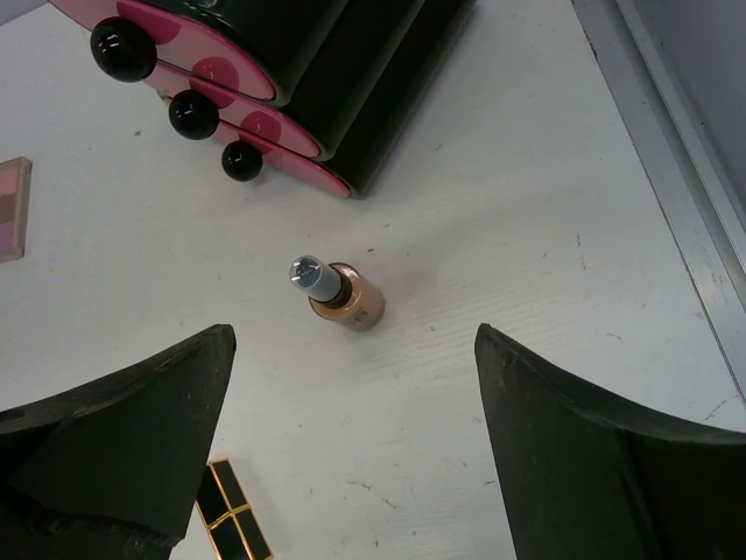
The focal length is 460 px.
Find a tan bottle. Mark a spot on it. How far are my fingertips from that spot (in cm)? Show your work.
Where the fingertips would meet: pixel (354, 337), depth: about 14.9 cm
Tan bottle: pixel (343, 298), depth: about 26.8 cm
Forward = object depth - fingertip depth = 26.8 - 14.9 = 11.9 cm
Right of the fingertips: about -1.1 cm
Down from the fingertips: about -1.0 cm
Distance = sqrt(forward^2 + right^2 + down^2) = sqrt(11.9^2 + (-1.1)^2 + (-1.0)^2) = 12.0 cm
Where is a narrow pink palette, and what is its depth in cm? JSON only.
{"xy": [16, 169], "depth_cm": 45.3}
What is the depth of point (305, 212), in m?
0.358
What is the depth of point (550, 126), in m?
0.320
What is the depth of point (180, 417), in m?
0.109
